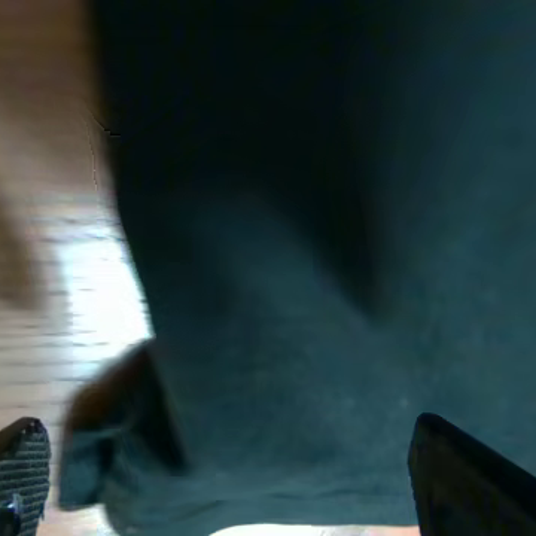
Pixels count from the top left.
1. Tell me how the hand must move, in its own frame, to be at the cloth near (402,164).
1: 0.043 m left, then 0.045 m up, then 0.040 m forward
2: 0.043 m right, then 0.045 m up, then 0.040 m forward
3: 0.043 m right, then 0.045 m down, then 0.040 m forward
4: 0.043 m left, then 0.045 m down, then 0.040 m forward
2: 0.043 m right, then 0.045 m up, then 0.040 m forward
